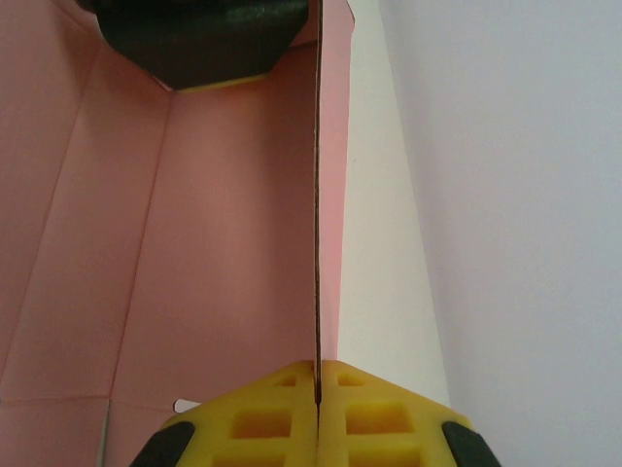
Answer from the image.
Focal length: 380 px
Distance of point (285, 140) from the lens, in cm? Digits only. 16
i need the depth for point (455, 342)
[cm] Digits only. 61
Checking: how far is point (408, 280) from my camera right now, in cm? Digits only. 48
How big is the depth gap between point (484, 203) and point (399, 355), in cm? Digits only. 11
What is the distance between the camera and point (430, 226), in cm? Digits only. 58
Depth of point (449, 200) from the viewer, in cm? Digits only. 56
